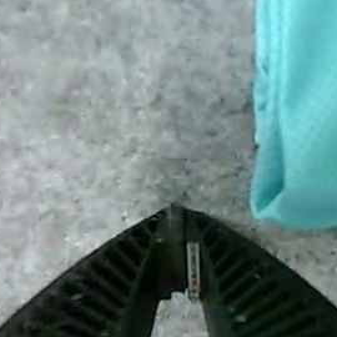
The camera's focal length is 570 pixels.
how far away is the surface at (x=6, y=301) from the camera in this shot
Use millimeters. ~137 millimeters.
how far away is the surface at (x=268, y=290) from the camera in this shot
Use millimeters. ~99 millimeters.
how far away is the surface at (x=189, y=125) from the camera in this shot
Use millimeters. ~116 millimeters.
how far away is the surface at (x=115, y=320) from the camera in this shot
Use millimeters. ~95 millimeters.
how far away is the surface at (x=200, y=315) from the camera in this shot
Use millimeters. ~136 millimeters.
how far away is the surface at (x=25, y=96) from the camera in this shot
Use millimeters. ~115 millimeters.
